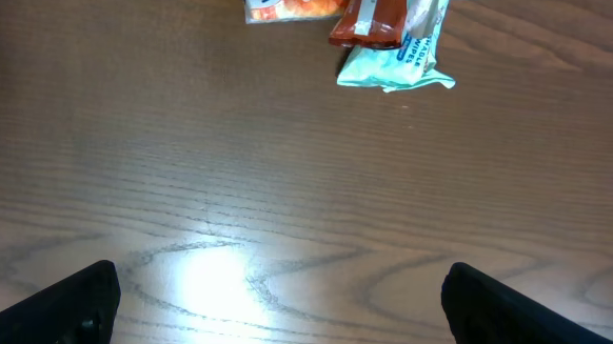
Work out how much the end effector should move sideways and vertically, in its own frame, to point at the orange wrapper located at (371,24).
Aligning the claw with the orange wrapper located at (371,24) in the tool frame takes 59 millimetres right and 55 millimetres up.

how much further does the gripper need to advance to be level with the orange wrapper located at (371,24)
Along the tool axis, the orange wrapper located at (371,24) sits beyond the tool tip by 163 millimetres.

